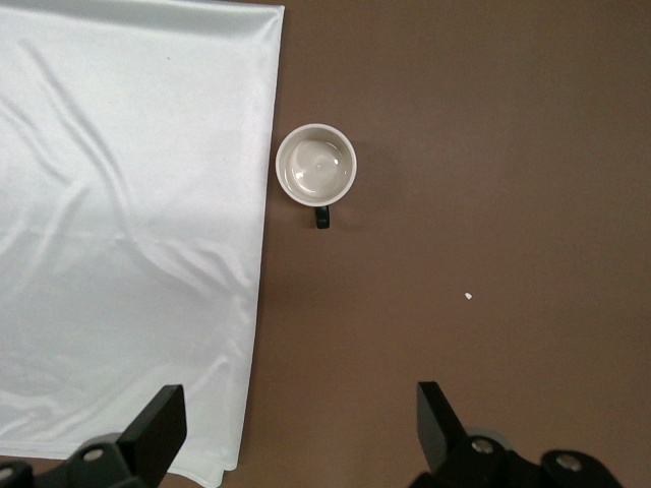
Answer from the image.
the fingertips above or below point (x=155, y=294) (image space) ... Below.
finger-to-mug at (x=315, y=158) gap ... 0.412 m.
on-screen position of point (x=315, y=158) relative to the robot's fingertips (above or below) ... Above.
